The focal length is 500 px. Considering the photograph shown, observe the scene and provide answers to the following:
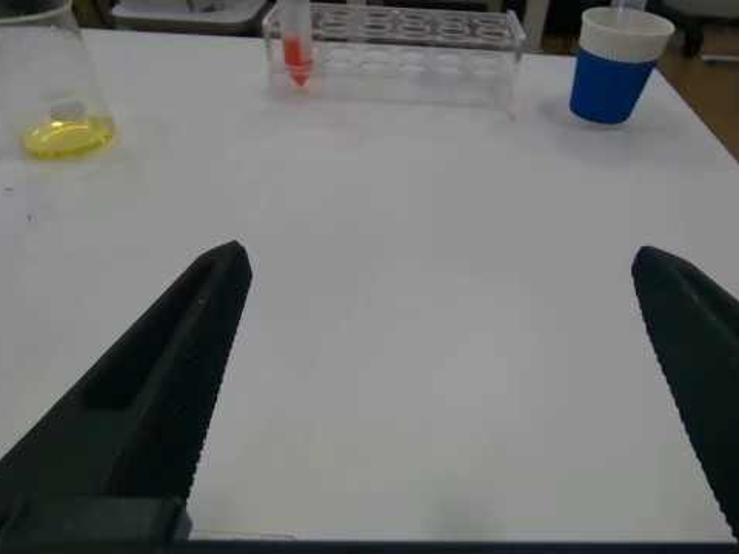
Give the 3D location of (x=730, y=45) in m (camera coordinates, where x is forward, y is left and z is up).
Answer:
(2.781, -2.122, 1.363)

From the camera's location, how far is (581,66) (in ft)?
1.488

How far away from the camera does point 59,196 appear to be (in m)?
0.389

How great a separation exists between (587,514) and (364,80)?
45.7cm

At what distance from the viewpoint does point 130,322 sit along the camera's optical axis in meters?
0.299

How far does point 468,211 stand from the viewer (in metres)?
0.376

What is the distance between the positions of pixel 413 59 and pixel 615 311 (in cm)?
35.2

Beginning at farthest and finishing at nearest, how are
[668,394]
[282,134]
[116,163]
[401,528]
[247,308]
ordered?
[282,134], [116,163], [247,308], [668,394], [401,528]

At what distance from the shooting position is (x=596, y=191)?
1.301 feet

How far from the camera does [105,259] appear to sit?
0.339 meters

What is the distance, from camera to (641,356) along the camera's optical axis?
277 millimetres

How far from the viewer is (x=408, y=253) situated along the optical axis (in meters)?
0.342

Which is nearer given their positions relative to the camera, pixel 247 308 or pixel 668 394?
pixel 668 394

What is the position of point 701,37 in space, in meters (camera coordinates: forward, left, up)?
(2.516, -1.756, 1.268)

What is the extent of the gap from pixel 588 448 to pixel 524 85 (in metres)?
0.431

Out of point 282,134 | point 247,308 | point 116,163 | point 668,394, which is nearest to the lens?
point 668,394

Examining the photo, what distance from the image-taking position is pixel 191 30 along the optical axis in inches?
80.51

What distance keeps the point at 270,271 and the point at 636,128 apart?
0.384 m

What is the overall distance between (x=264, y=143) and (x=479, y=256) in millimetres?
224

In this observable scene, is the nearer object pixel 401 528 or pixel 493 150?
pixel 401 528

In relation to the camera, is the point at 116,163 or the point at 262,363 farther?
the point at 116,163

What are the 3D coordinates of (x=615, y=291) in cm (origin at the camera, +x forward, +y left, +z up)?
(31.4, -16.0, -1.0)

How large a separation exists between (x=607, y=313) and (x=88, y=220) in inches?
14.11
